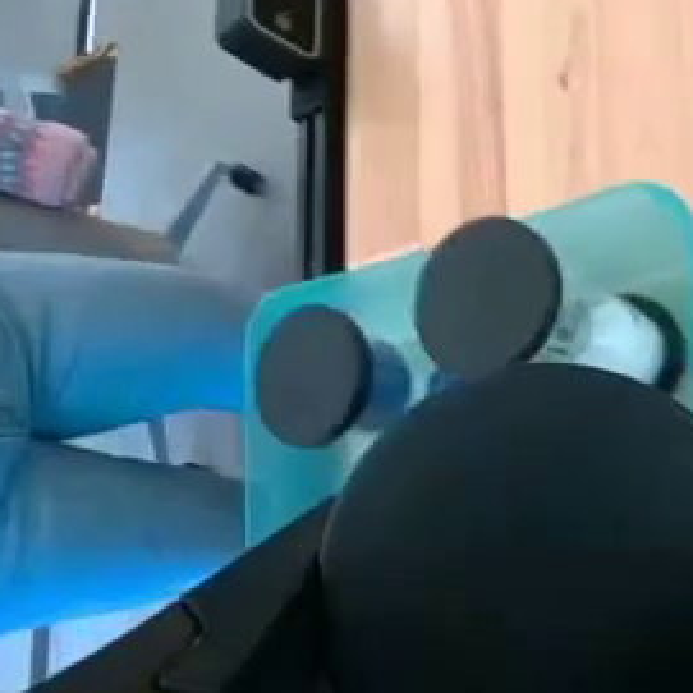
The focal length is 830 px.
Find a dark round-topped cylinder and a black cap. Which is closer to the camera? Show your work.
Dark round-topped cylinder: pixel (331, 377), depth ≈ 25.9 cm
Black cap: pixel (492, 277), depth ≈ 23.0 cm
Compare the depths: 23.0 < 25.9
Answer: black cap
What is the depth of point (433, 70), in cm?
38.9
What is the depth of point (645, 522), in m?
0.08
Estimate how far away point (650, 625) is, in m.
0.08
